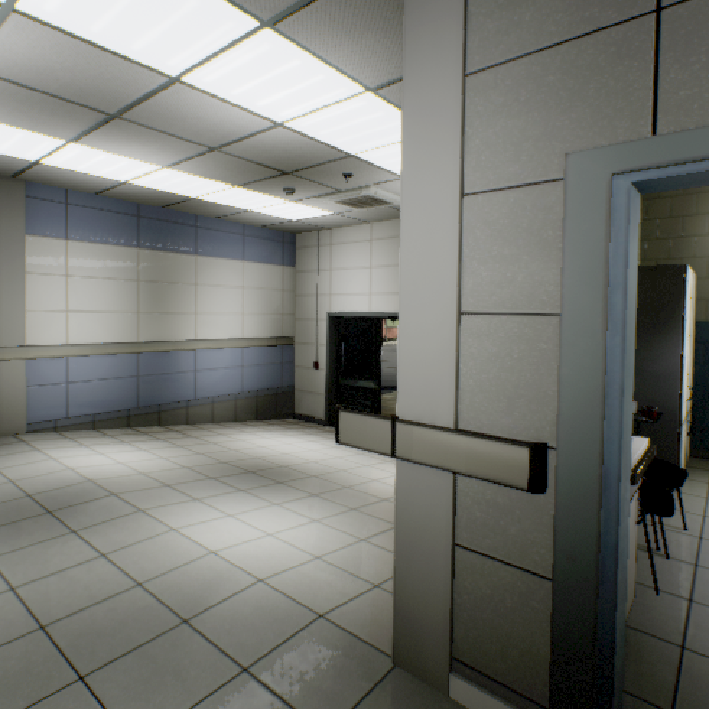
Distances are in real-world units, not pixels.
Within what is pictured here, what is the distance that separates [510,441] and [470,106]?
1346 mm

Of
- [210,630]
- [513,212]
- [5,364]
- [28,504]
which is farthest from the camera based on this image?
[5,364]

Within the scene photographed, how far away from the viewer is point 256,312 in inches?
352

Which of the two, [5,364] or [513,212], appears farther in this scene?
[5,364]

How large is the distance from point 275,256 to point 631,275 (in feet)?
26.9

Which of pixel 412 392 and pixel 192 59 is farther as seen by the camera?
pixel 192 59

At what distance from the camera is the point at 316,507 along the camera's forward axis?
4.30m

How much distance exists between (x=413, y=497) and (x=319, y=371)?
7.33 m

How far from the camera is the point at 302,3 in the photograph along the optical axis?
241cm

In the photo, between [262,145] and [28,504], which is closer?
[28,504]

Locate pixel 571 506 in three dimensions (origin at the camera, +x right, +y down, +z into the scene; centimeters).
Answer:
(77, 53, 168)

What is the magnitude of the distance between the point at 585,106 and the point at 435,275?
798 mm

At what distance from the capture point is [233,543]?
3349 mm

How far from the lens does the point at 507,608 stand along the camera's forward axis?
1.88 meters

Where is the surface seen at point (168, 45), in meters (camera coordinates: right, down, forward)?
(-1.17, -1.95, 2.79)

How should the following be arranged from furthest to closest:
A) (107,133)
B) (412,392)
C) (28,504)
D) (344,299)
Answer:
(344,299), (107,133), (28,504), (412,392)

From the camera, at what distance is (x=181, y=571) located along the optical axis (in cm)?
295

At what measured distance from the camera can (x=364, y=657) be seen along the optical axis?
2262 mm

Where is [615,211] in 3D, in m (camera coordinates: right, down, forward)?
(0.88, -0.49, 1.54)

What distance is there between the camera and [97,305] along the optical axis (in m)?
6.67

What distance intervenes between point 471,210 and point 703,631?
8.22ft

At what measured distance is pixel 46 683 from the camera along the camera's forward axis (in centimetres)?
206

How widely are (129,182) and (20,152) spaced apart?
1.27 metres
